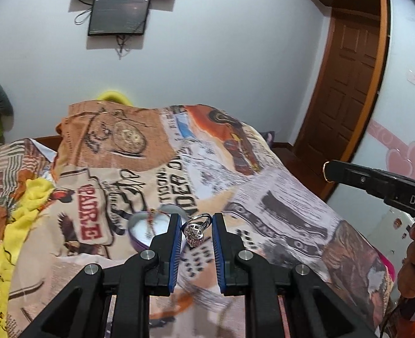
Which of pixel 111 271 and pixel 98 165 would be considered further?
pixel 98 165

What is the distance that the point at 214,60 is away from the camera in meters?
1.313

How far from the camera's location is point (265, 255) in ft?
0.796

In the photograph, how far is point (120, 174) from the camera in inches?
18.35

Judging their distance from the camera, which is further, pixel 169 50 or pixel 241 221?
pixel 169 50

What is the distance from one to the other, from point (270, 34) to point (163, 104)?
118.9 cm

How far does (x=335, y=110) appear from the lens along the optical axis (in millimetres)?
1570

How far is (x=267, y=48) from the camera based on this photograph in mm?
1396

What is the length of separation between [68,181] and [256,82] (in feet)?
5.515

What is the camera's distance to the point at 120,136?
1.758ft

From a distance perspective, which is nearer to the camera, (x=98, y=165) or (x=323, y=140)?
(x=98, y=165)

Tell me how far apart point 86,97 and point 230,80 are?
1.176m

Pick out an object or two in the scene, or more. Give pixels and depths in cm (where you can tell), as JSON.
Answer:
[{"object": "bed", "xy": [282, 201], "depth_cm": 39.6}, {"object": "silver ring", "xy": [195, 231]}]

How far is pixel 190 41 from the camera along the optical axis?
1.156m

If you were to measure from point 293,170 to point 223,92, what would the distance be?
3.564 feet

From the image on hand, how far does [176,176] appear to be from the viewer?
16.20 inches

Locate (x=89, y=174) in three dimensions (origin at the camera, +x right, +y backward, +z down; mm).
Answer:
(-318, -431, 12)

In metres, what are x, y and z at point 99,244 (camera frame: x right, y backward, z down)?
(-0.170, -0.243, 0.119)
